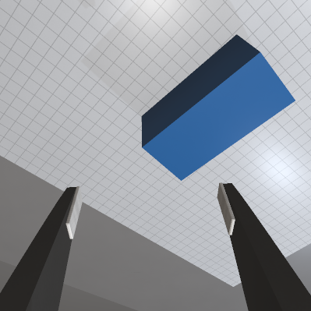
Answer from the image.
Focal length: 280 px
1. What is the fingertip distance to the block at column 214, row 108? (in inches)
approx. 2.7 inches
